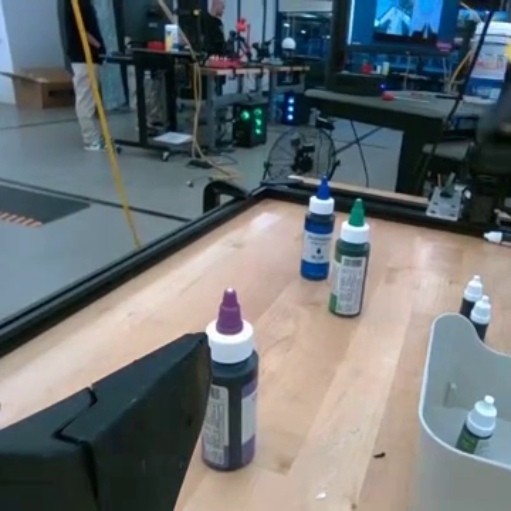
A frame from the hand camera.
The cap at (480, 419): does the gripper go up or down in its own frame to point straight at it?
down

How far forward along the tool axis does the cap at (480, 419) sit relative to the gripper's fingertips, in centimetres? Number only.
12.8

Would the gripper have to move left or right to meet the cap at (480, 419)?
right

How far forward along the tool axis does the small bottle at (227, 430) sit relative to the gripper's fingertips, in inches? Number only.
4.6

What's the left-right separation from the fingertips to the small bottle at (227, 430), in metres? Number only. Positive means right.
-0.063

